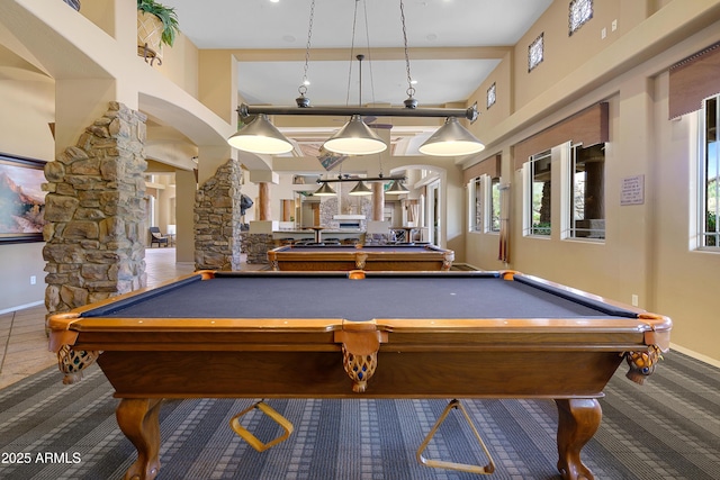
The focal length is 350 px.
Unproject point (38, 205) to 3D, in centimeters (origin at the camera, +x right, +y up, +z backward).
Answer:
(-438, 48, -476)

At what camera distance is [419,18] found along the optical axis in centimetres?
508

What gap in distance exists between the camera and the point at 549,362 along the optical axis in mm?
1280

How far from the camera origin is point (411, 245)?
5.19m

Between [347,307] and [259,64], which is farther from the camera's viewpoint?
[259,64]

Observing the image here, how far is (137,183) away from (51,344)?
9.16 ft

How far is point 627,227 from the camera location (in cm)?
356

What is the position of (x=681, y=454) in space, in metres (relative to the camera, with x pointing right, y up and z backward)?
(1.56, -1.05, -1.70)

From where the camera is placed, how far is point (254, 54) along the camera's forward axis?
605 cm

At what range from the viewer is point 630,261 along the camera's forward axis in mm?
3529

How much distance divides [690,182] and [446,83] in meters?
5.46

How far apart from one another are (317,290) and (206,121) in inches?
172

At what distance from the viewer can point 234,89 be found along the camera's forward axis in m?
6.16

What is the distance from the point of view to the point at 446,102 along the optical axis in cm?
877

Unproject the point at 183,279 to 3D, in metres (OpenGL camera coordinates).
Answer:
(-1.05, -0.24, -2.09)

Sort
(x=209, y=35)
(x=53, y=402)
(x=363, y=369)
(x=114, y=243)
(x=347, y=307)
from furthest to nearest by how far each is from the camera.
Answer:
1. (x=209, y=35)
2. (x=114, y=243)
3. (x=53, y=402)
4. (x=347, y=307)
5. (x=363, y=369)

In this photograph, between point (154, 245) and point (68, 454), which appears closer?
point (68, 454)

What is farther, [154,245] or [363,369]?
[154,245]

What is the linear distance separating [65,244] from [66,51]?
1686mm

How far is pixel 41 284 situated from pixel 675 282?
743 cm

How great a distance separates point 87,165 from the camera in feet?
10.7

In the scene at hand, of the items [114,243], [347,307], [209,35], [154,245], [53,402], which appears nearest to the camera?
[347,307]

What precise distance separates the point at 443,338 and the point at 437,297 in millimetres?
570
